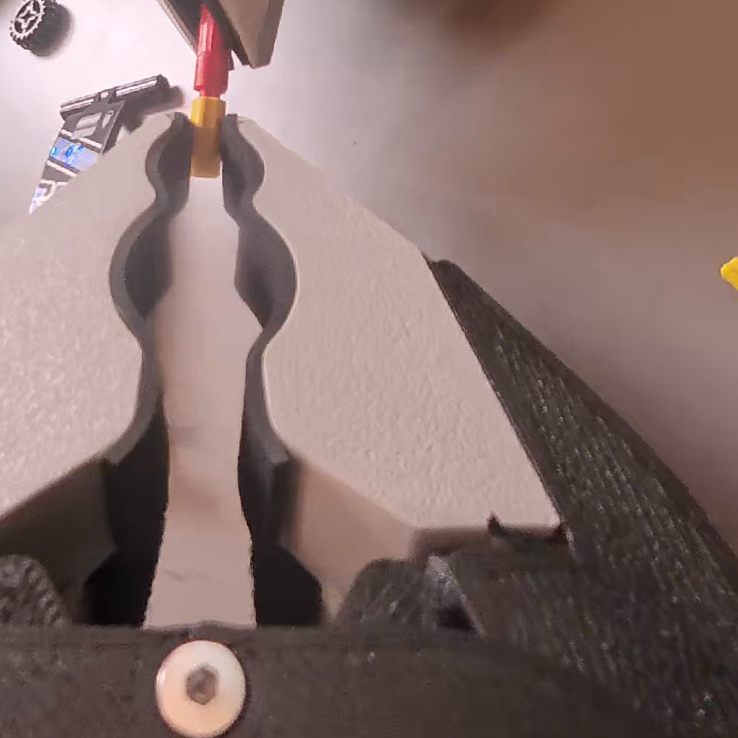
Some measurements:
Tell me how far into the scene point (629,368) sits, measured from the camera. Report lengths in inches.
The camera is separated from point (629,368) by 6 in.
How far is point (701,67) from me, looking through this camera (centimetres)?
In this image, the depth of point (701,67) is roughly 15 cm.
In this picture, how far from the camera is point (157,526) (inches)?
Along the camera's viewing axis, point (157,526) is 7 in out.
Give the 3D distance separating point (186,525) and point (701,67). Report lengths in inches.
The real-world distance between point (186,525) and point (701,67) is approximately 6 in.
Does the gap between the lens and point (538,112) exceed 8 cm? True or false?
True
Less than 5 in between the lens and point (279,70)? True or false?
False
